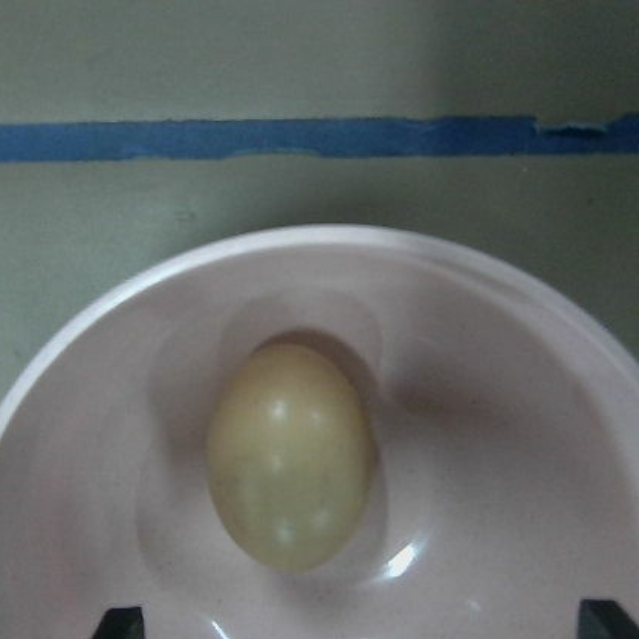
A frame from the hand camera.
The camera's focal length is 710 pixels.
To move the bowl at (538, 488) farther from the frame's centre, would a left or right pan of the camera help?
Answer: Left.
On a centred gripper, which side is a bumper pad against the bowl at (538, 488) least needed, right or left?
Answer: Left.
